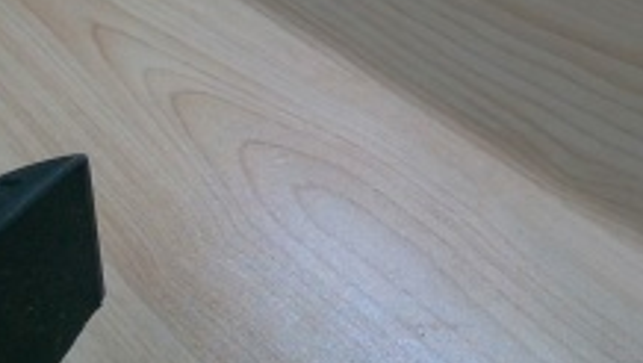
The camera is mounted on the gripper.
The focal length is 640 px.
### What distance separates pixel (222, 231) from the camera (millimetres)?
225

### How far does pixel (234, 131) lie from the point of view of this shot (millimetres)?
259

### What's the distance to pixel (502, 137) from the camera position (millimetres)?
260

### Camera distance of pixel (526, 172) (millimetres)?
247

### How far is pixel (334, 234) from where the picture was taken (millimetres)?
225

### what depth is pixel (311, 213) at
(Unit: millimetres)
231

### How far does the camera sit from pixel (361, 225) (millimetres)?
228

